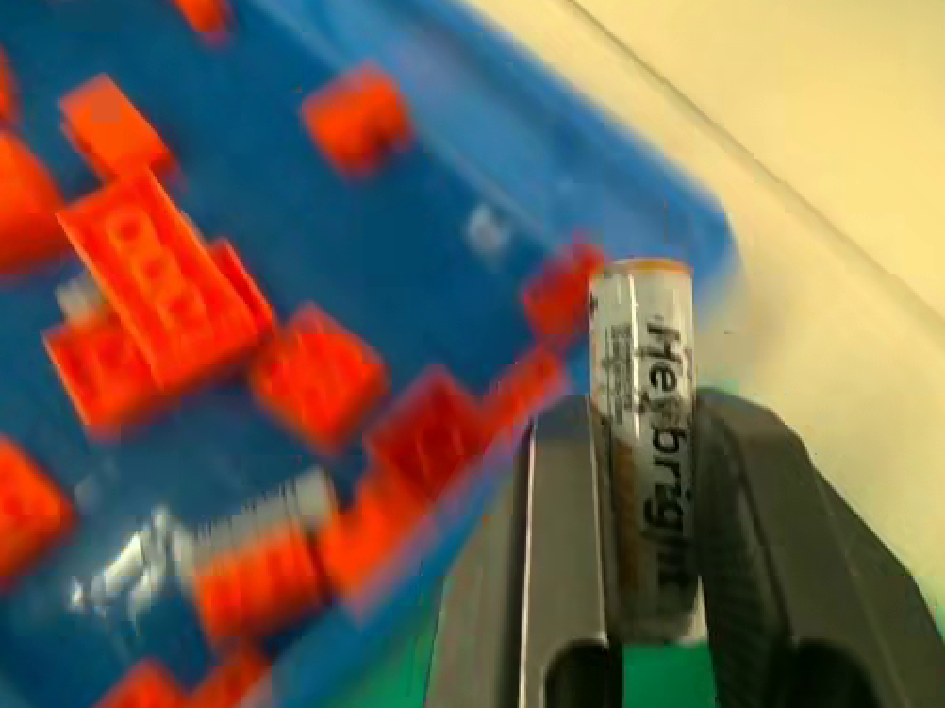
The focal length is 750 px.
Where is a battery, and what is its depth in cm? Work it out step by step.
Location: (642, 299)
Opposite edges: (640, 259), (648, 640)
Size in the image = √((648 − 640)² + (640 − 259)²) = 381 px
Real size ≈ 4.8 cm
Distance = focal length × real size / size in the image = 750 × 4.8 / 381 = 9.4 cm
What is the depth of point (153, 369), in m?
0.215
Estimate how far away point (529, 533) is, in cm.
6.8
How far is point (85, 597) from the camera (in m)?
0.198
